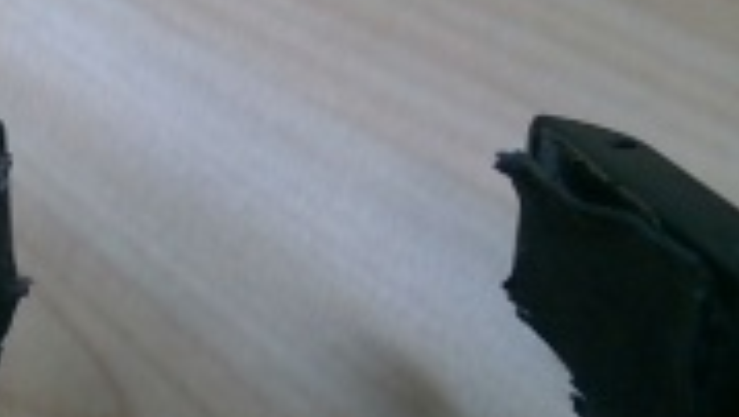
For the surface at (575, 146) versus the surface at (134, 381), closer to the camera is the surface at (575, 146).
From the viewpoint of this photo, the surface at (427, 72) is 154 millimetres away.
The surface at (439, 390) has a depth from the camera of 130 millimetres.
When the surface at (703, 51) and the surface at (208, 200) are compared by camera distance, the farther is the surface at (703, 51).
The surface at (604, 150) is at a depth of 95 millimetres.
